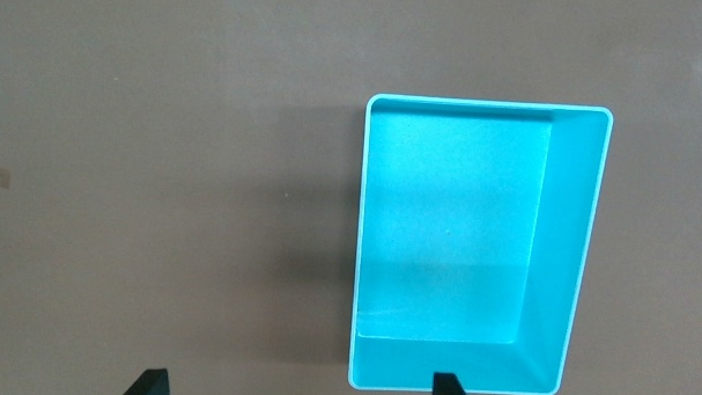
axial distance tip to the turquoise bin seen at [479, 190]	39.1 centimeters.
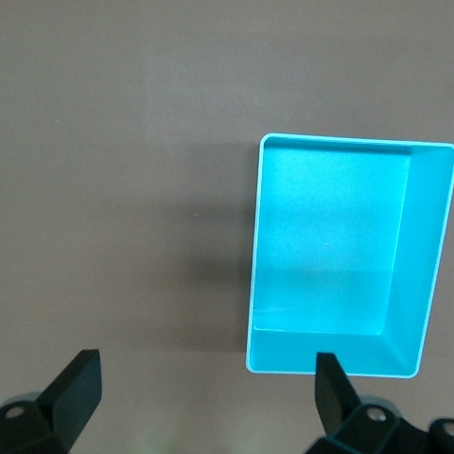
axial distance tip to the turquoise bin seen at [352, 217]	39.5 centimeters.
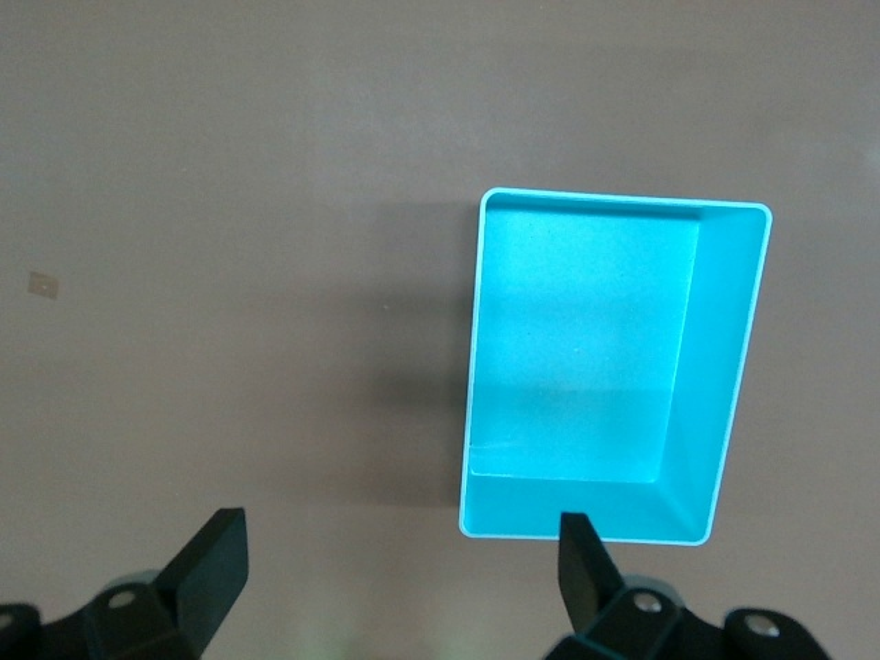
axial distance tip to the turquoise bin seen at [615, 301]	39.2 centimeters.
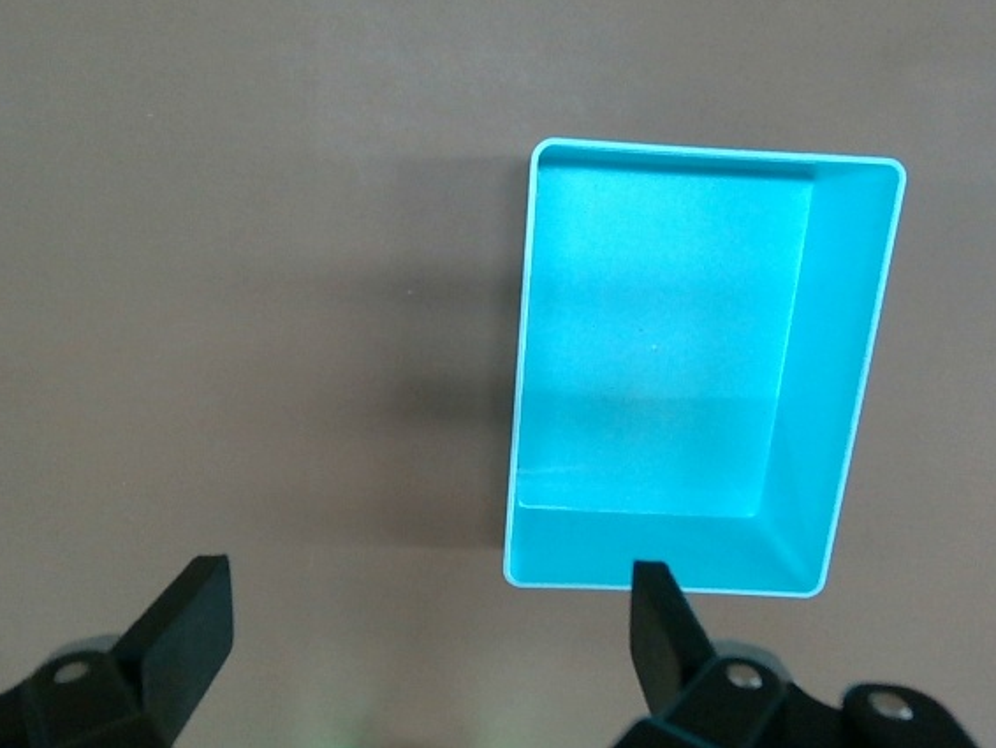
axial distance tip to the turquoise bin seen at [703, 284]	39.1 centimeters.
